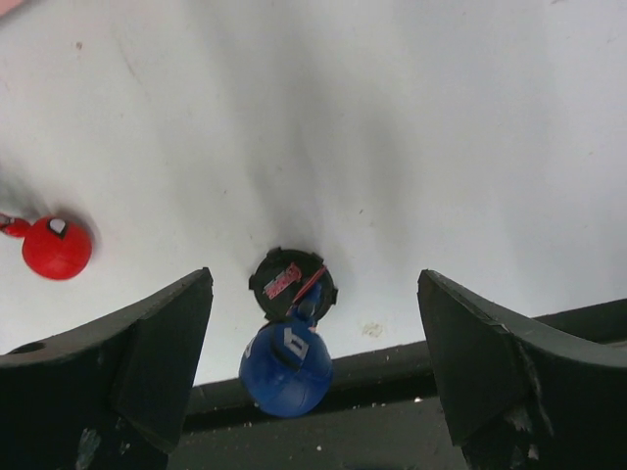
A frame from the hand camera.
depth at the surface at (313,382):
16.6 centimetres
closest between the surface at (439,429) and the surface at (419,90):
the surface at (419,90)
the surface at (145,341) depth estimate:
9.4 centimetres
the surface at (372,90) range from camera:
20.7 centimetres
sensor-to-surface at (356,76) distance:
20.7 centimetres
